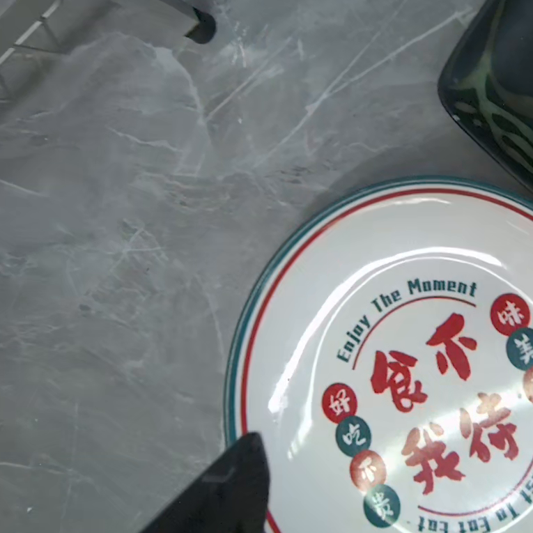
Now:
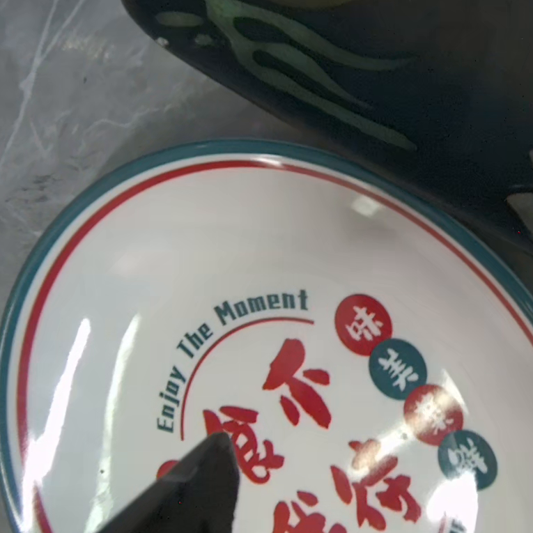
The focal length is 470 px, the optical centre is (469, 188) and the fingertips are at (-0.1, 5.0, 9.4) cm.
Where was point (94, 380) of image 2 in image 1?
[307, 312]
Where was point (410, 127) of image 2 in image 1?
out of view
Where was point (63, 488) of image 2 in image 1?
[259, 387]
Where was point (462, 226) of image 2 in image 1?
out of view
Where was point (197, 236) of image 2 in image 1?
[421, 232]
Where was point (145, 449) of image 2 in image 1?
[322, 371]
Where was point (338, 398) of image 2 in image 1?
[479, 361]
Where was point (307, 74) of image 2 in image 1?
[530, 156]
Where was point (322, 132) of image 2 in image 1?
out of view
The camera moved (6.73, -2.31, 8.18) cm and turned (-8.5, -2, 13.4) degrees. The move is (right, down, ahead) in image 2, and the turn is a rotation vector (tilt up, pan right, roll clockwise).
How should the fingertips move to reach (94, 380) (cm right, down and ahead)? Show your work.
In image 1: (307, 312)
Lens distortion: small
With the camera's turn undone = (307, 312) rotated by (8.5, 2, -13.4) degrees = (354, 270)
Parallax in x = 354 - 94 = 260 px
Pixels from centre = 354 - 469 = -115 px
Depth = (focal length × move right - pixels from centre × move ahead) / parallax = (470 × 6.73 - (-115) × 8.18) / 260 = (3163.1 - (-940.7)) / 260 = 4103.8 / 260 = 15.8 cm
Right of the camera ≈ -12.6 cm
Down from the camera ≈ 6.1 cm
Offset = (right, down, depth) - fingertips = (-12.6, 6.1, 15.8) - (-0.1, 5.0, 9.4) = (-12.5, 1.1, 6.4) cm
Between the fingers? no
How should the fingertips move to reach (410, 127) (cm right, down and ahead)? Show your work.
In image 1: out of view, so can't triangulate
Estimated depth ≈ 11.7 cm
Right of the camera = (x - centre x) × depth / focal length = (410 - 469) × 11.7 / 470 = -1.5 cm
Down from the camera = (y - centre y) × depth / focal length = (127 - 188) × 11.7 / 470 = -1.5 cm
Offset = (right, down, depth) - fingertips = (-1.5, -1.5, 11.7) - (-0.1, 5.0, 9.4) = (-1.4, -6.5, 2.3) cm
Between the fingers? no
